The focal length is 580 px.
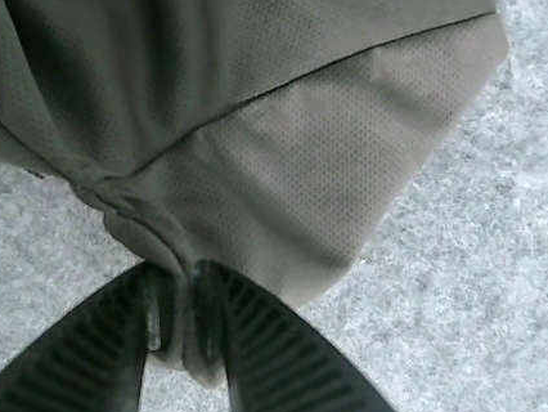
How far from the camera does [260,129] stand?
154 millimetres

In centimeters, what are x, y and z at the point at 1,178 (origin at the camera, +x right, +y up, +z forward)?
(-7.6, 0.8, 16.0)

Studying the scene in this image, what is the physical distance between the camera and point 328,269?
0.16 metres

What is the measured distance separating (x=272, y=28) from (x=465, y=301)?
0.10 m

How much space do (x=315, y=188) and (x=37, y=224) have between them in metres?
0.08

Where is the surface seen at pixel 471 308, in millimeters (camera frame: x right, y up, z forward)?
(60, -31, 184)

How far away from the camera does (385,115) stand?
0.16 m

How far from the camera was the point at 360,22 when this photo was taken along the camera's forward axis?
0.499 ft

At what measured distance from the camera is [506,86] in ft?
0.57

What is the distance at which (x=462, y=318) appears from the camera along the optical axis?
18.4 cm

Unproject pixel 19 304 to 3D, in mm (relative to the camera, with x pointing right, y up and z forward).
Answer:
(-73, -28, 167)

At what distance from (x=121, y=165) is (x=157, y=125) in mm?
14

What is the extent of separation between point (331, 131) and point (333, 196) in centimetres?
1.7

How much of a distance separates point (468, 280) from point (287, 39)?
0.09 m

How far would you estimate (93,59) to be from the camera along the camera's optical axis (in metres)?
0.14

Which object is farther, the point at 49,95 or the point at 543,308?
the point at 543,308

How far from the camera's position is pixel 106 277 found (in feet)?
0.56

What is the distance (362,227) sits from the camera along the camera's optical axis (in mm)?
160
